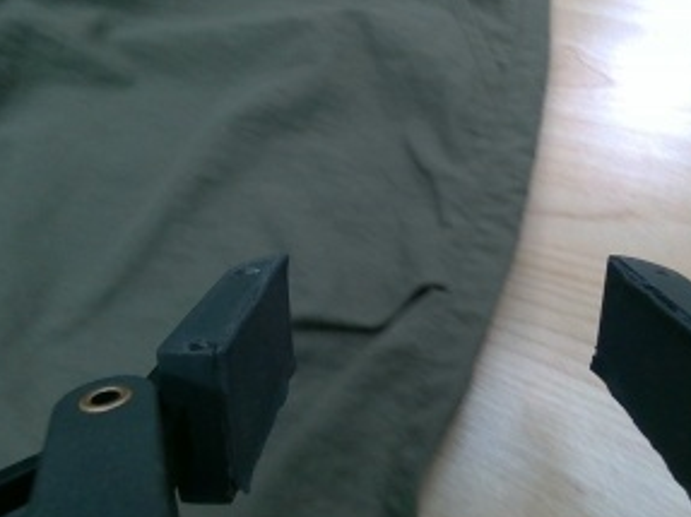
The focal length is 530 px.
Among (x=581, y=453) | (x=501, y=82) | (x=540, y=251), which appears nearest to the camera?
(x=581, y=453)

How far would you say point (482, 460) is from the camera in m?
0.130

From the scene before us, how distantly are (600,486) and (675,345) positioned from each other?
2.63 inches

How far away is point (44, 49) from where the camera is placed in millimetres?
225

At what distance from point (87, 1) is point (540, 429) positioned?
246 millimetres

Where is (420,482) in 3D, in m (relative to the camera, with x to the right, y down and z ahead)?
(0.019, 0.056, 0.130)

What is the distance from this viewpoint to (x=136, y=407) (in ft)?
0.220

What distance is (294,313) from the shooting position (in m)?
0.158

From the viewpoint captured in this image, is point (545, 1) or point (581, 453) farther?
point (545, 1)

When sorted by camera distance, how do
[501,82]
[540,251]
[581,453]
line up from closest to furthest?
[581,453] < [540,251] < [501,82]

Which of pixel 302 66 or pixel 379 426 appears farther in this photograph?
pixel 302 66

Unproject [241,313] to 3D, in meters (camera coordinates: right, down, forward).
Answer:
(-0.015, 0.008, 0.079)

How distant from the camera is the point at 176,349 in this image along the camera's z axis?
0.072 meters

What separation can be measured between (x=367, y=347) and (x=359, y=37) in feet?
0.429

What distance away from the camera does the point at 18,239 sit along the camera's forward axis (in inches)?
7.29

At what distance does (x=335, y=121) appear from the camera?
0.198m

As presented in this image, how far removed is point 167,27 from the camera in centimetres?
23.7

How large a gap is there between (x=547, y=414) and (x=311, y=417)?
0.062 metres

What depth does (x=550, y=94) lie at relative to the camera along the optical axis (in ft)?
0.640

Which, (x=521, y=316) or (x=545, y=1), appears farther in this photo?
(x=545, y=1)

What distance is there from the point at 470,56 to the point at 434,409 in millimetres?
140

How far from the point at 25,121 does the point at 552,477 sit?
0.224 meters

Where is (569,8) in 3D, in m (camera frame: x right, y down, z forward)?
(0.100, -0.111, 0.222)
